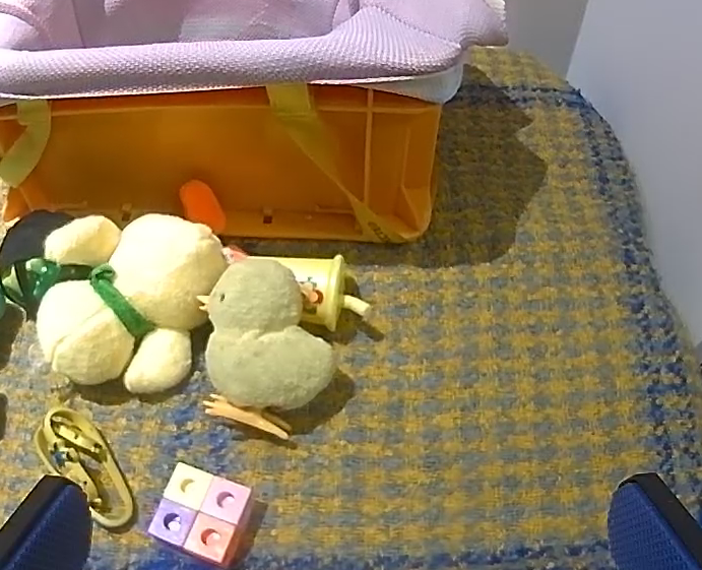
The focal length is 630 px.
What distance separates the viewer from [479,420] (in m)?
0.322

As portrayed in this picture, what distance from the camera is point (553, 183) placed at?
41.8 centimetres

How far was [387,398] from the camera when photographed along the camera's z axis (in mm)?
327

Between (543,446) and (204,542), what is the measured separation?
0.178 meters

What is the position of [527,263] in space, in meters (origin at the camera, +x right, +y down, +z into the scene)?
(0.110, -0.013, 0.378)

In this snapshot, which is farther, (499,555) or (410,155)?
(410,155)

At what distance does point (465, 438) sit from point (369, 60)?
0.636 feet

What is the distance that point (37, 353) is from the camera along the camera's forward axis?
333mm

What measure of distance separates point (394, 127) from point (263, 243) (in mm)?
109

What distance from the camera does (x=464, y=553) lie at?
0.280 m

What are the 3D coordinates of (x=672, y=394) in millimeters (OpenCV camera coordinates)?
(187, 63, 326)

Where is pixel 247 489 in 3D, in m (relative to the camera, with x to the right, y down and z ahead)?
(-0.049, 0.096, 0.282)

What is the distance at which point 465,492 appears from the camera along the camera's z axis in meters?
0.298

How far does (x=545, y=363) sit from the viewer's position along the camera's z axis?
341 mm

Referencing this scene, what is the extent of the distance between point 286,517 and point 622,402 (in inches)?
7.61

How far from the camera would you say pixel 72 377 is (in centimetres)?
30.7

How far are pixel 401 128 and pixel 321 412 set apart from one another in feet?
0.505

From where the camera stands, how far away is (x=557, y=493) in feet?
0.977

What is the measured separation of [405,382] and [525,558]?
113 millimetres
